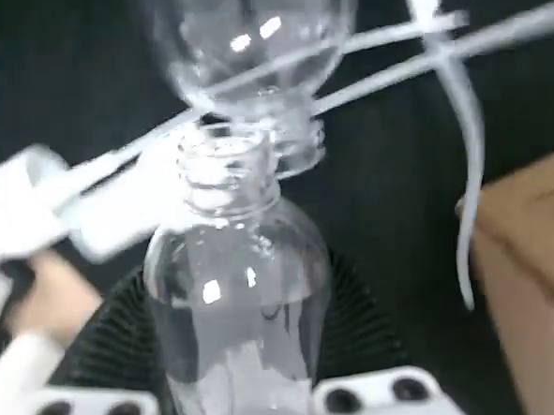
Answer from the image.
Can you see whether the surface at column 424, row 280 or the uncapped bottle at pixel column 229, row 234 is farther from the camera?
The surface at column 424, row 280
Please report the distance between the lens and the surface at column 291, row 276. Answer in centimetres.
Approximately 10.0 cm
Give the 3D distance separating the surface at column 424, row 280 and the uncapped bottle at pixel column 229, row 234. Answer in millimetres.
Approximately 88 mm
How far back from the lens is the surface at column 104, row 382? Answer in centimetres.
Approximately 8.4 cm
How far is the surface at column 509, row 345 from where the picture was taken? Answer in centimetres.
Approximately 16.0 cm
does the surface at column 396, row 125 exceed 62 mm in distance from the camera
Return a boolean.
True
